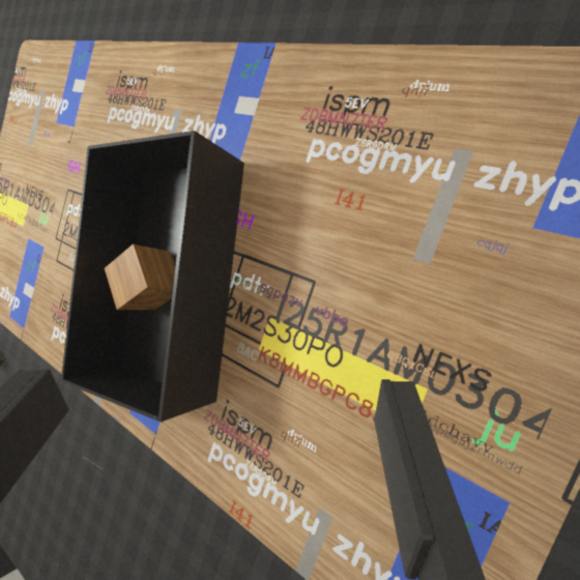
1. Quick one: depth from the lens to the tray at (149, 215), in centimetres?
Looks like 24.8 centimetres.
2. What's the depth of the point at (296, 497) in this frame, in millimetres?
Close to 188 millimetres.
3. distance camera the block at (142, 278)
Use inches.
Maybe 8.1 inches.
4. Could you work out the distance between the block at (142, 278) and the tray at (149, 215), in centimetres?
Somewhere around 6.5 centimetres.
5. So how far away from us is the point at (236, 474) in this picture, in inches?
Depth: 8.1 inches.
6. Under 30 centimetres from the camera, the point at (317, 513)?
Yes.
